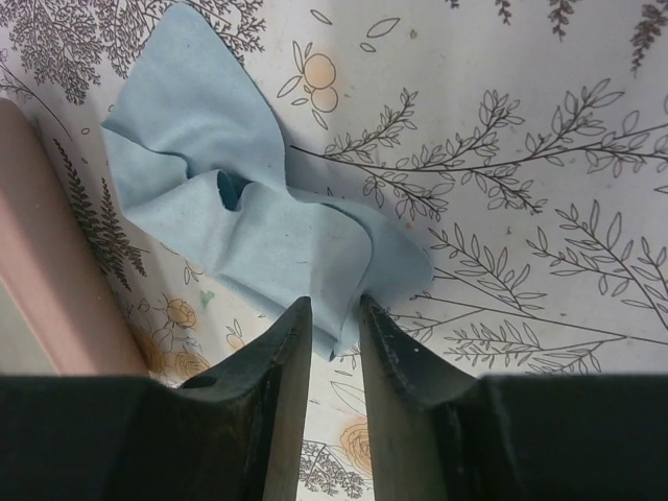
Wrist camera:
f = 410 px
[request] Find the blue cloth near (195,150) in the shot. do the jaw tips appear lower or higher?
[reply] The jaw tips are lower in the shot.
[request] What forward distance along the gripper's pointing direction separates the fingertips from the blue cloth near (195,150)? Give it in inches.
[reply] 1.7 in along the approach axis.
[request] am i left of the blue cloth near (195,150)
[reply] no
